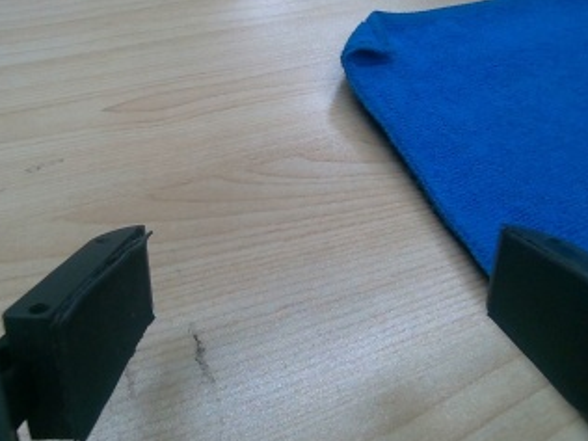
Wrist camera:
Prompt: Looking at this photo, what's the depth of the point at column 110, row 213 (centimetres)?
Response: Approximately 14.5 cm

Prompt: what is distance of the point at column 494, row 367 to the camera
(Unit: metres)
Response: Approximately 0.128 m

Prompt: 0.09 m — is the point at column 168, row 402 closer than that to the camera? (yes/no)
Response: No

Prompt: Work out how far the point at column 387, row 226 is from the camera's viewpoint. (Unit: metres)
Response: Approximately 0.155 m

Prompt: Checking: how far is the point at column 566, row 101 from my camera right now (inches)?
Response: Approximately 8.3 in

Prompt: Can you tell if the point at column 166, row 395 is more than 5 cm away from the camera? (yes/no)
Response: Yes

